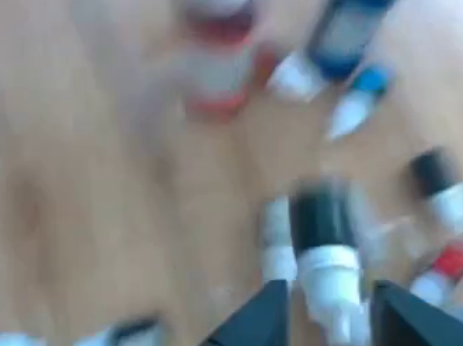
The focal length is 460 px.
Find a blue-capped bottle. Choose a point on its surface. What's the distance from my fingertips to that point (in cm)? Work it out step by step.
Where the fingertips would meet: at (340, 308), depth ≈ 10.9 cm
Blue-capped bottle: at (333, 42), depth ≈ 24.1 cm
Ahead = object depth − fingertip depth = 24.1 − 10.9 = 13.2 cm
Right of the fingertips ≈ 0.9 cm
Down from the fingertips ≈ -11.8 cm
Straight-line distance = √(ahead² + right² + down²) = √(13.2² + 0.9² + (-11.8)²) = 17.7 cm
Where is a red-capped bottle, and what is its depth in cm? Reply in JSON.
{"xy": [220, 0], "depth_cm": 17.4}
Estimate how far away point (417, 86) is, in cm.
28.0
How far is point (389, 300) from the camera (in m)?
0.091
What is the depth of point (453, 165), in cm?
27.3
